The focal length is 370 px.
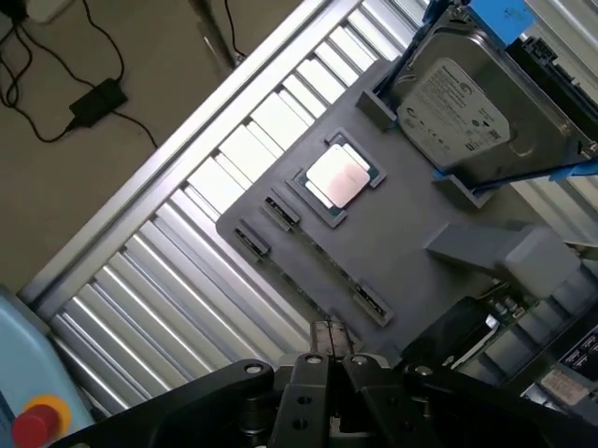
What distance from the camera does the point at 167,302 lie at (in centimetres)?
32.8

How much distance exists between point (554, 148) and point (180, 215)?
0.899 feet

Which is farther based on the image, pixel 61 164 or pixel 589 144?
pixel 61 164

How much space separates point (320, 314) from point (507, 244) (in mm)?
168

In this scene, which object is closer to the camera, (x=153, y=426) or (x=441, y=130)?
(x=153, y=426)

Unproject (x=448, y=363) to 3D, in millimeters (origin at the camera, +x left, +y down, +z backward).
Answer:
(-101, 91, -246)

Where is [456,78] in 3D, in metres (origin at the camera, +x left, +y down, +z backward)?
(-0.086, -0.081, -0.199)

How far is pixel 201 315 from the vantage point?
0.328 m

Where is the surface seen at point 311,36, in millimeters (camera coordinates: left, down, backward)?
(-12, -167, -318)

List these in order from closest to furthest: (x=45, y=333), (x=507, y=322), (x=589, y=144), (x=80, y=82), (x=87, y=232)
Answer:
(x=589, y=144)
(x=507, y=322)
(x=45, y=333)
(x=87, y=232)
(x=80, y=82)

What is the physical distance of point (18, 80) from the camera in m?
1.168

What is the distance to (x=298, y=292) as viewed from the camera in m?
0.320

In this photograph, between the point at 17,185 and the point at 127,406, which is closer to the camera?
the point at 127,406

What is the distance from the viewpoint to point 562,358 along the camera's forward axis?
305 millimetres

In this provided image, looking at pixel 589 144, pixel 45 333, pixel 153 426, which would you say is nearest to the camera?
pixel 153 426

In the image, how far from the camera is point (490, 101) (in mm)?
192

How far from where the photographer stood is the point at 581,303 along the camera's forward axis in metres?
0.324

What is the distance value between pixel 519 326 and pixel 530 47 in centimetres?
25.2

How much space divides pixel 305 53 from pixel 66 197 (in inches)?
45.12

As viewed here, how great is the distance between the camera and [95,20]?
3.781 feet

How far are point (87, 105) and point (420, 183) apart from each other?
3.890 ft

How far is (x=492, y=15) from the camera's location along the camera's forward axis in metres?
0.158

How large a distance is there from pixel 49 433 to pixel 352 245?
27.7 centimetres
